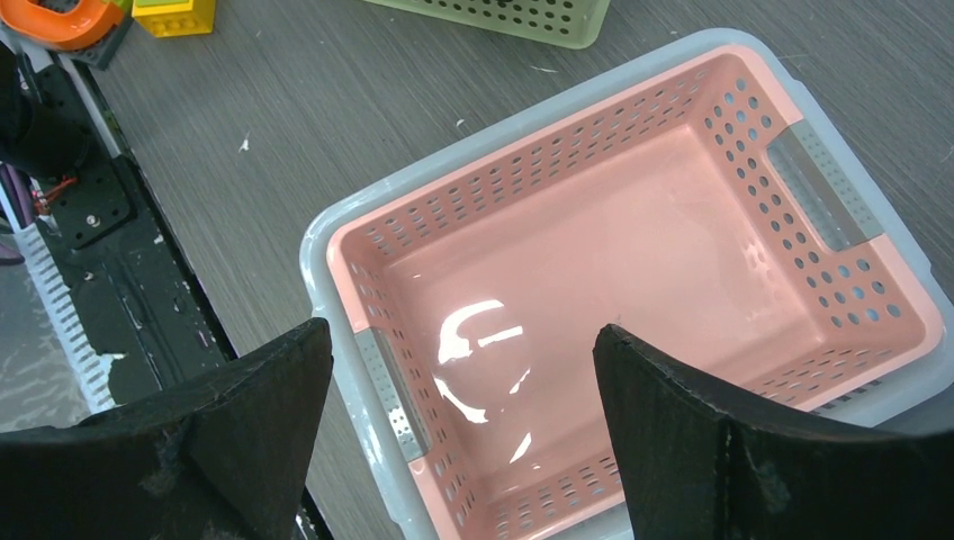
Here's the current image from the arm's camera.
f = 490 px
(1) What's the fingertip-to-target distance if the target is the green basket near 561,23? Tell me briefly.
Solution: My estimate: 14.6 in.
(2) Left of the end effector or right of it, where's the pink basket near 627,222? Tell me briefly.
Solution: My answer: right.
